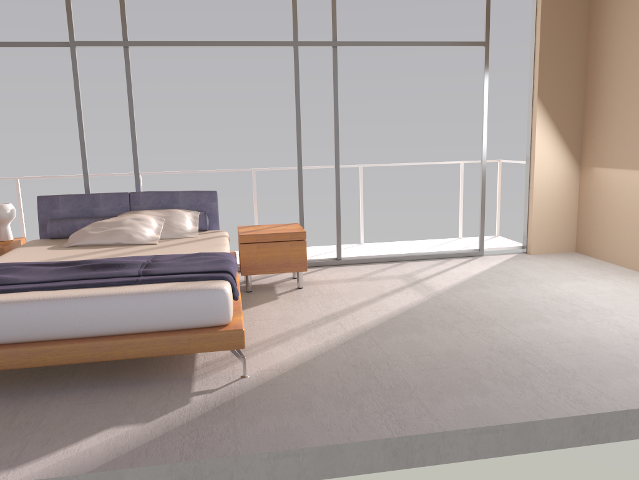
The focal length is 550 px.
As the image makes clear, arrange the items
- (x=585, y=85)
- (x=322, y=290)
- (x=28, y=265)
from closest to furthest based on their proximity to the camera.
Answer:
(x=28, y=265) < (x=322, y=290) < (x=585, y=85)

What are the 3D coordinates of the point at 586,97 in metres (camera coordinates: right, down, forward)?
(3.03, -1.62, 6.28)

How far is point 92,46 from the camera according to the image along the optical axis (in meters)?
5.47

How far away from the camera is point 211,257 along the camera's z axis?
3.95 m

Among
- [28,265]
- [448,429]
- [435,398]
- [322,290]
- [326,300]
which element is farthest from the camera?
[322,290]

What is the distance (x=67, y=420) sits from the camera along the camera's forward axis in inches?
114

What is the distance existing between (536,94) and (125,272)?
4.92 meters

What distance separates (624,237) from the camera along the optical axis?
5.79 metres

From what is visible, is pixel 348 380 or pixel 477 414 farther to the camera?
pixel 348 380

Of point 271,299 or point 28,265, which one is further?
point 271,299

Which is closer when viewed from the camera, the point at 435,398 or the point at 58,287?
the point at 435,398

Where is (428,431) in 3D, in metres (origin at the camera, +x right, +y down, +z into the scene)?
(0.53, 0.93, 2.70)

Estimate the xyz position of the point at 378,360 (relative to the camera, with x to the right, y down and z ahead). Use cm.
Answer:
(38, 78, 357)

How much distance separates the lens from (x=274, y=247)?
17.0 ft

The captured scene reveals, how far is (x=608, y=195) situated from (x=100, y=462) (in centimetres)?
562

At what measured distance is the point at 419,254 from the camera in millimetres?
6497

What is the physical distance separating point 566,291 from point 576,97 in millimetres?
2554

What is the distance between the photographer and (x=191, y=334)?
10.7 feet

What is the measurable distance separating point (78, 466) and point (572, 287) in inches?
172

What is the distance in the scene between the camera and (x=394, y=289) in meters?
5.22

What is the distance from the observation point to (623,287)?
5073mm

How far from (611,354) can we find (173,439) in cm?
275

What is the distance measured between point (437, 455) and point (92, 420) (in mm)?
1775
